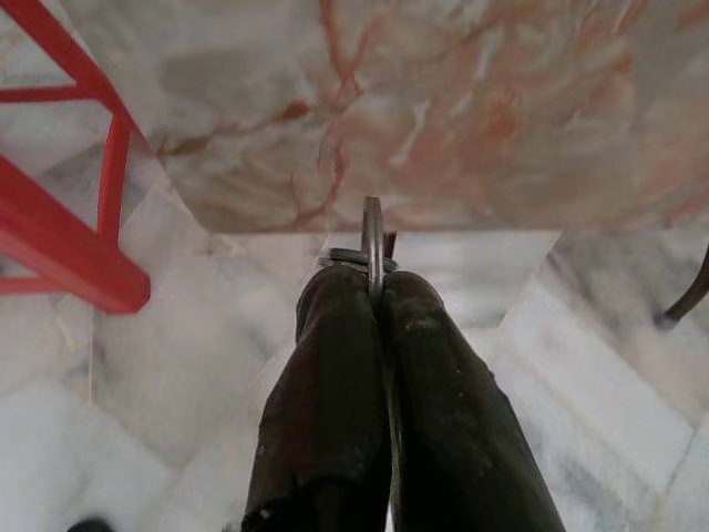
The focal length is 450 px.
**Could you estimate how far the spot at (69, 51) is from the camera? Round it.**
It's roughly 0.58 metres from the lens.

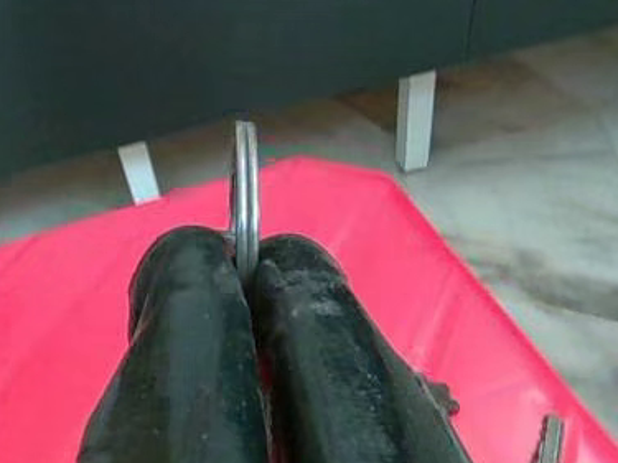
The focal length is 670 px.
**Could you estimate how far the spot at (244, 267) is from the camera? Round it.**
It's roughly 0.09 metres from the lens.

